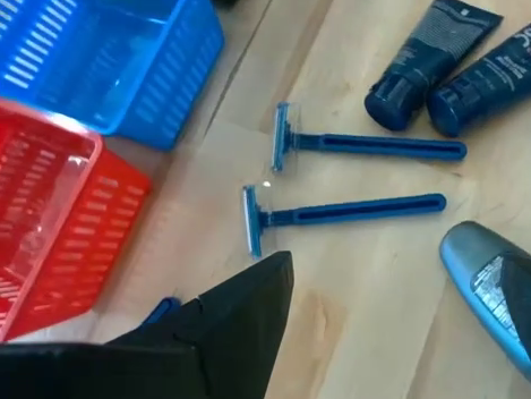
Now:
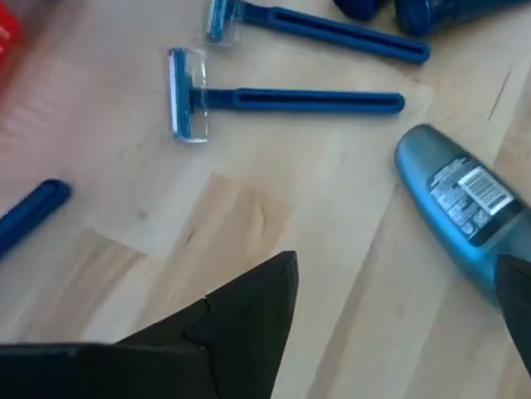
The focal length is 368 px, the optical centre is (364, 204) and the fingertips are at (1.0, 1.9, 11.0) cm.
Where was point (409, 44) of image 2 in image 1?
[445, 145]
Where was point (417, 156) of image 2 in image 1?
[460, 254]
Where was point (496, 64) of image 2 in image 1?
out of view
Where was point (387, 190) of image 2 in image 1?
[438, 287]
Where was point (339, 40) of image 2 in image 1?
[380, 152]
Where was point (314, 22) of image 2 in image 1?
[357, 140]
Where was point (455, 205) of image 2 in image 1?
[500, 306]
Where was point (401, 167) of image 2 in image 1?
[447, 265]
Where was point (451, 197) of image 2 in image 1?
[494, 297]
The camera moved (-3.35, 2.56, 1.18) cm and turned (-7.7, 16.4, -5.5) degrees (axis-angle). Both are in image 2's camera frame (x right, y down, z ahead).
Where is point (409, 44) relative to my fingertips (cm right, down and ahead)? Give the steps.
Same point in image 1: (445, 145)
Lens distortion: small
Corrected for the turn = (445, 145) rotated by (7.7, -16.4, 5.5) degrees = (347, 98)
Parallax in x = 347 - 409 = -62 px
Pixels from centre = 347 - 364 = -17 px
Depth = (focal length * move right - pixels from centre * move ahead) / parallax = (368 * (-3.35) - (-17) * 1.18) / (-62) = (-1232.8 - (-20.06)) / (-62) = -1212.74 / (-62) = 19.6 cm
Right of the camera = (x - centre x) * depth / focal length = (409 - 364) * 19.6 / 368 = 2.4 cm
Down from the camera = (y - centre y) * depth / focal length = (44 - 204) * 19.6 / 368 = -8.5 cm
Offset = (right, down, depth) - fingertips = (2.4, -8.5, 19.6) - (1.0, 1.9, 11.0) = (1.4, -10.4, 8.6) cm
If I closed now, would that point be between the fingertips? no
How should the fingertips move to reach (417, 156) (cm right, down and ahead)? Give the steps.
Same point in image 1: (460, 254)
Lens distortion: small
Corrected for the turn = (460, 254) rotated by (7.7, -16.4, 5.5) degrees = (350, 207)
Parallax in x = 350 - 417 = -67 px
Pixels from centre = 350 - 364 = -14 px
Depth = (focal length * move right - pixels from centre * move ahead) / parallax = (368 * (-3.35) - (-14) * 1.18) / (-67) = (-1232.8 - (-16.52)) / (-67) = -1216.28 / (-67) = 18.2 cm
Right of the camera = (x - centre x) * depth / focal length = (417 - 364) * 18.2 / 368 = 2.6 cm
Down from the camera = (y - centre y) * depth / focal length = (156 - 204) * 18.2 / 368 = -2.4 cm
Offset = (right, down, depth) - fingertips = (2.6, -2.4, 18.2) - (1.0, 1.9, 11.0) = (1.6, -4.3, 7.2) cm
If I closed now, would that point be between the fingertips? no
